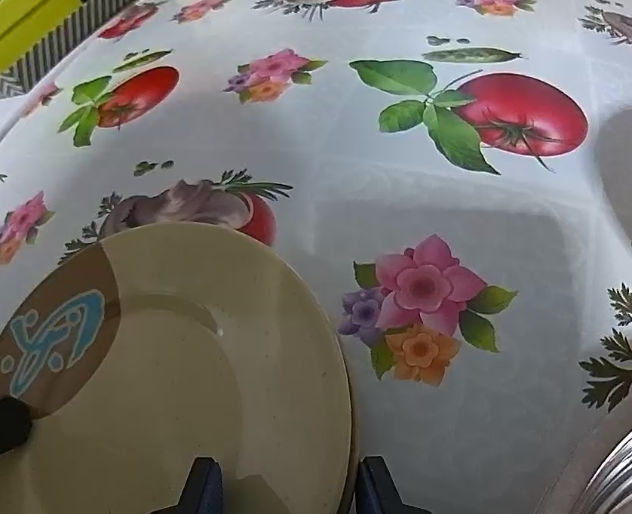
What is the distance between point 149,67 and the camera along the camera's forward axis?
0.32 m

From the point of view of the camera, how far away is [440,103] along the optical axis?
22.0 cm

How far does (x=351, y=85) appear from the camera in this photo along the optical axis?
0.796 ft

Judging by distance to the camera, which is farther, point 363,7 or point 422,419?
point 363,7

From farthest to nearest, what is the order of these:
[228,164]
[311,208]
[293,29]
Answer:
1. [293,29]
2. [228,164]
3. [311,208]

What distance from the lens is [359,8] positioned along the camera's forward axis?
0.985 feet

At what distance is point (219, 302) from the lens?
143mm

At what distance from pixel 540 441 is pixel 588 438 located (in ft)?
0.13

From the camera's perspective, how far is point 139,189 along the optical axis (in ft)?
0.77

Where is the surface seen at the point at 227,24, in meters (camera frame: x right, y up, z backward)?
(-0.065, 0.188, -0.333)

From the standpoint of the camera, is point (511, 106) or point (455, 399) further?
point (511, 106)

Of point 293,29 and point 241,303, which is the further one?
point 293,29

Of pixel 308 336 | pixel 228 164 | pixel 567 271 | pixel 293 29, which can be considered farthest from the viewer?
pixel 293 29

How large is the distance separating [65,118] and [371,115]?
0.24 metres

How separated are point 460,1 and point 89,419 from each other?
0.34 metres

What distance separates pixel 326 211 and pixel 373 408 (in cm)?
8.6

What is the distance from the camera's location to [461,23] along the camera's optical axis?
0.871 ft

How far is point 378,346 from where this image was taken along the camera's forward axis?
0.15m

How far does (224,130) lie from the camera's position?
24.5cm

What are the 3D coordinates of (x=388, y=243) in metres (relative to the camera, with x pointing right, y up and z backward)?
(0.028, 0.006, -0.177)

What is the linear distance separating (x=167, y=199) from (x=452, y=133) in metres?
0.14

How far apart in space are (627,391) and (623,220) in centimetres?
7.3

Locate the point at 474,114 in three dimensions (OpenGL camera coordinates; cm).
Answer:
(7.7, 7.2, -21.1)
